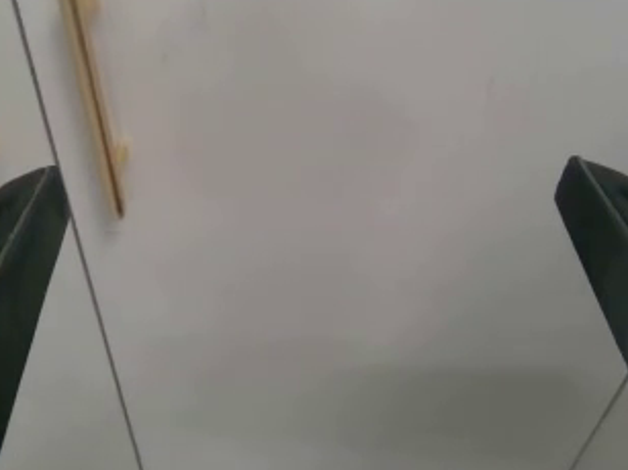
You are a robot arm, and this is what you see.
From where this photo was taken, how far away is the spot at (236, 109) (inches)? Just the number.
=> 13.2
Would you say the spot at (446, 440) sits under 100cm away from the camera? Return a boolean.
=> true
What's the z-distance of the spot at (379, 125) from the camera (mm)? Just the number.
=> 346
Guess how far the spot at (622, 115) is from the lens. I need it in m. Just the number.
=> 0.347
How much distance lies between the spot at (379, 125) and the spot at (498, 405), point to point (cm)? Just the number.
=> 31.2
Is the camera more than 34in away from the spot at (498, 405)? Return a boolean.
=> false
